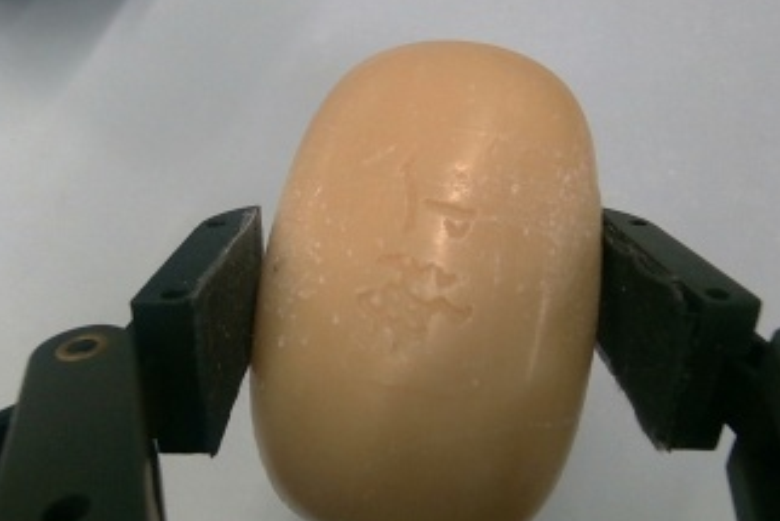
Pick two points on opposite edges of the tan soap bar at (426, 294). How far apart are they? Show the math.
Actual size ≈ 5.7 cm
Endpoints: (261, 276), (594, 313)
Apparent size = sqrt((594 - 261)^2 + (313 - 276)^2) = 335 px
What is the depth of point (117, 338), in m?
0.074
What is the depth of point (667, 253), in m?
0.086
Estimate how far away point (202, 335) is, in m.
0.075
